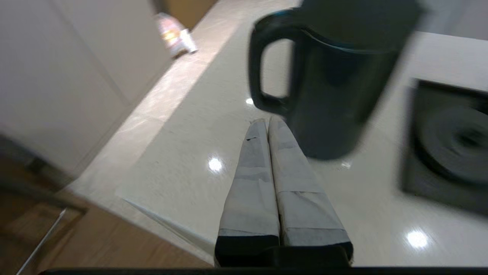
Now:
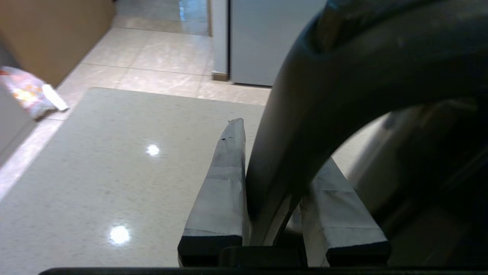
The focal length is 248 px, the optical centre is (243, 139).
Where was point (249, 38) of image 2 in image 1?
out of view
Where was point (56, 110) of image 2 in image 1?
[188, 51]
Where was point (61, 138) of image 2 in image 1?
[232, 36]
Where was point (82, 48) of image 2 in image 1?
[211, 0]
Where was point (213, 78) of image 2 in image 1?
hidden
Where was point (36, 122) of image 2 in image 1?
[173, 59]
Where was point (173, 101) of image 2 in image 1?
hidden
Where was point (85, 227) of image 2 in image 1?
hidden
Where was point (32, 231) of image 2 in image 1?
[222, 85]
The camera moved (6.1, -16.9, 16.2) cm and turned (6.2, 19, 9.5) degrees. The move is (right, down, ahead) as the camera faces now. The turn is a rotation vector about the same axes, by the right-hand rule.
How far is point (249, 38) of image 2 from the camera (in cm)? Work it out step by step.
Match in image 1: out of view, so can't triangulate
Depth ≈ 145.5 cm
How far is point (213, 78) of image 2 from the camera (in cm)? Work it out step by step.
Match in image 1: hidden, so can't triangulate
Depth ≈ 174.3 cm
